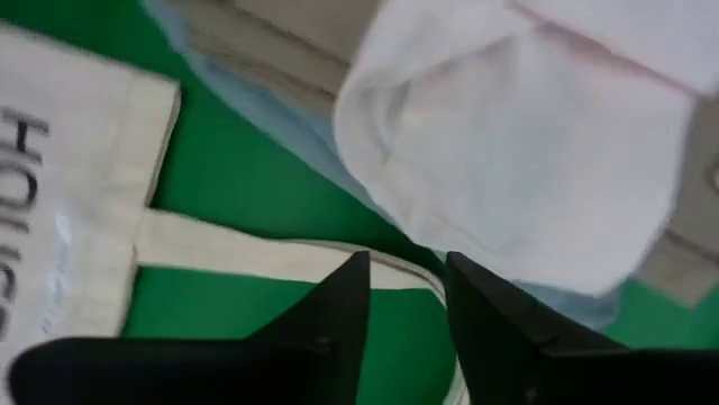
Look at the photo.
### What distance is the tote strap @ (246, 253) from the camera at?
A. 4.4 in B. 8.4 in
B. 8.4 in

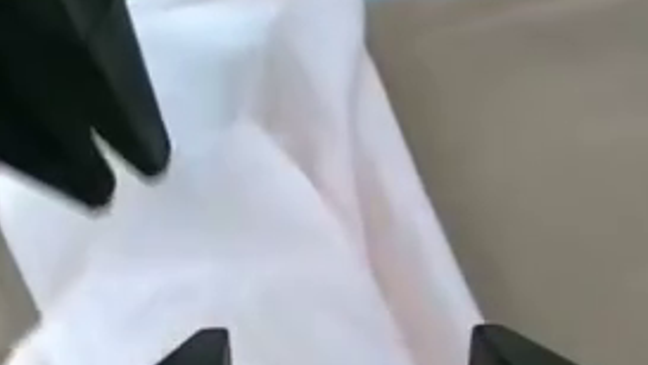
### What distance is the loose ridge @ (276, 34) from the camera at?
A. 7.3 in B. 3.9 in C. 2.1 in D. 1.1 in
A. 7.3 in

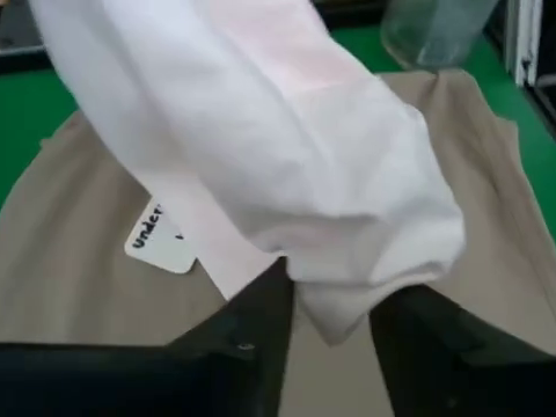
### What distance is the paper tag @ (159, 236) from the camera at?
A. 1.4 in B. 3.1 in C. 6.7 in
C. 6.7 in

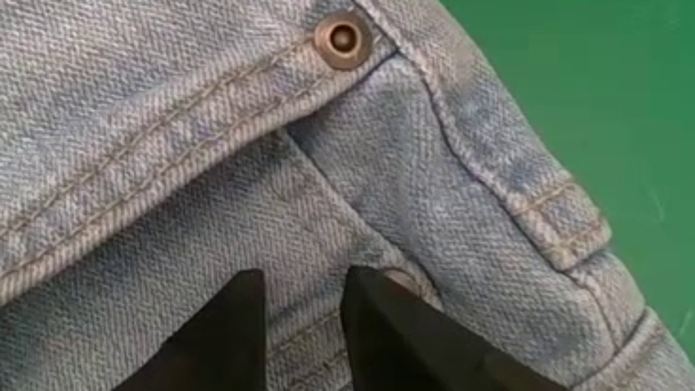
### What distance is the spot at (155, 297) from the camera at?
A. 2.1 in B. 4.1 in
B. 4.1 in

